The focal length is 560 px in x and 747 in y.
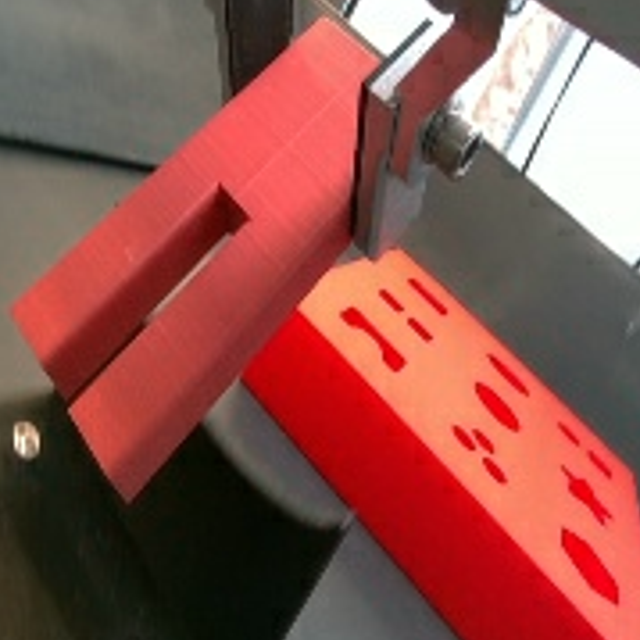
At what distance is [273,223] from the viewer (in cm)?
12.2

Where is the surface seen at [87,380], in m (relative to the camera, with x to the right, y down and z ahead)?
(-0.053, 0.010, 0.125)

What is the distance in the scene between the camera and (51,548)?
0.183 meters

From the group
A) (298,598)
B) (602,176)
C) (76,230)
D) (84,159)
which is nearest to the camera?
(298,598)

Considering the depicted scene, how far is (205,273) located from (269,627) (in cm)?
9.7

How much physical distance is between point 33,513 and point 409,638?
17.2cm

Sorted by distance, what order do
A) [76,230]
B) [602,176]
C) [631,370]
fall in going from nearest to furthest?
1. [76,230]
2. [631,370]
3. [602,176]

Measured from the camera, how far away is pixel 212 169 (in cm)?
12.7

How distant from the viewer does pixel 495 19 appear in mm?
99

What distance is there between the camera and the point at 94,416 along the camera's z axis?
0.351ft

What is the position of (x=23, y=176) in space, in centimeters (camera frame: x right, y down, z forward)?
(-18.2, -6.6, 32.8)

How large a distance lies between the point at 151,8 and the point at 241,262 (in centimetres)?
39.8

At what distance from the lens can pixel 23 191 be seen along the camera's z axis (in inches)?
12.49

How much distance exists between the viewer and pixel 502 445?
339 millimetres

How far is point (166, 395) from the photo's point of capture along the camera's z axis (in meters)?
0.108

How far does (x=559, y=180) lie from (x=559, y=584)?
1.793 metres

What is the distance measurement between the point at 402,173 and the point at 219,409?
203 millimetres

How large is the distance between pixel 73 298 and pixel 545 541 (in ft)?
0.832

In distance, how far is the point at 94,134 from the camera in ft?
1.276

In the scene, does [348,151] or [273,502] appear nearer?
[348,151]

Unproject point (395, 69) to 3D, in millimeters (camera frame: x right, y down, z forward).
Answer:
(14, -36, 106)

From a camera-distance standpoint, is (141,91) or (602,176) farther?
(602,176)
